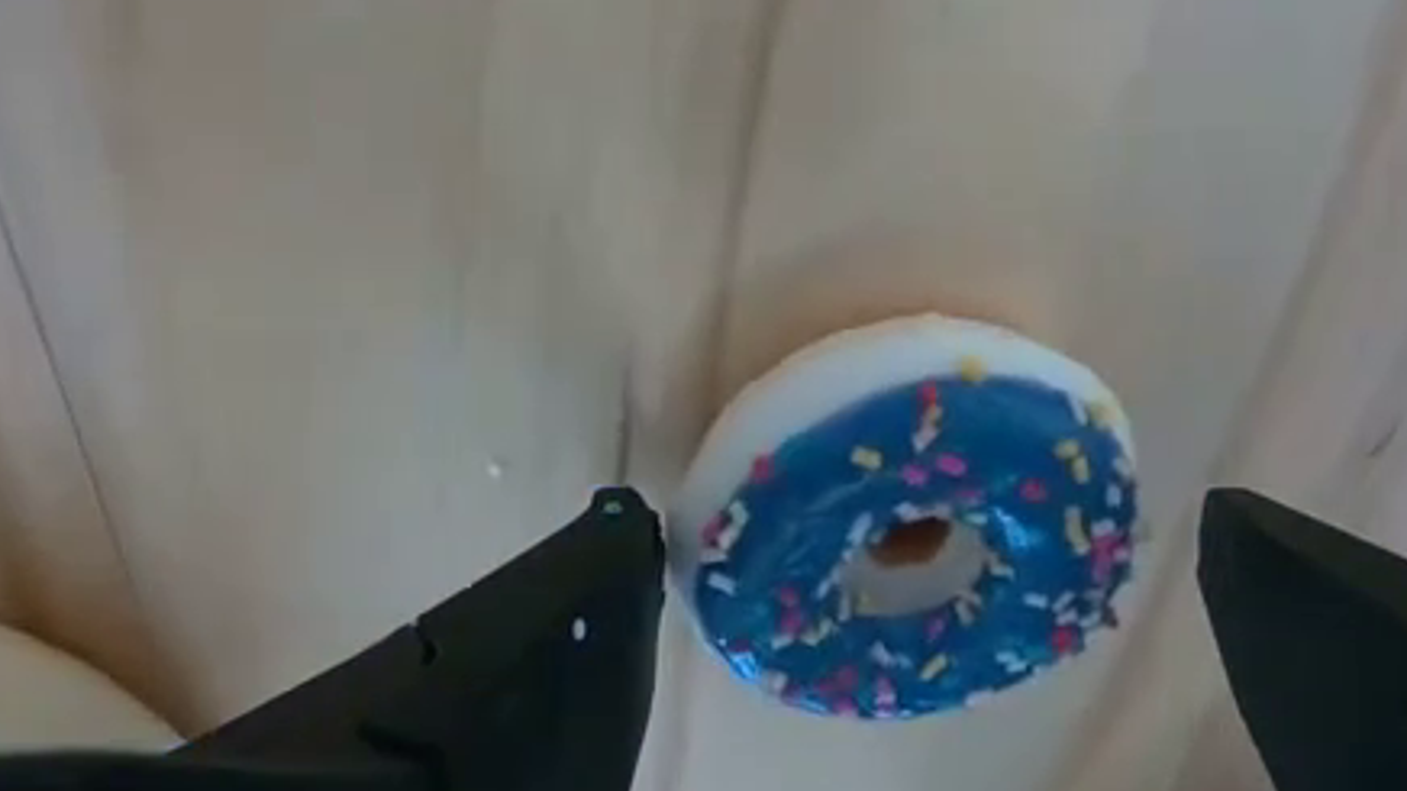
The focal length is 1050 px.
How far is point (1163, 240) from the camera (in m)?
0.101
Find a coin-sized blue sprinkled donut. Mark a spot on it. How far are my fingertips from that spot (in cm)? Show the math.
Where the fingertips would meet: pixel (935, 526), depth ≈ 10.9 cm
Coin-sized blue sprinkled donut: pixel (1011, 566), depth ≈ 10.2 cm
Forward = object depth - fingertip depth = 10.2 - 10.9 = -0.7 cm
Right of the fingertips ≈ 0.7 cm
Down from the fingertips ≈ 0.3 cm
Total distance = sqrt(forward^2 + right^2 + down^2) = sqrt((-0.7)^2 + 0.7^2 + 0.3^2) = 1.0 cm
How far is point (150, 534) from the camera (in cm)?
9.9
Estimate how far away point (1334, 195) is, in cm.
10.1
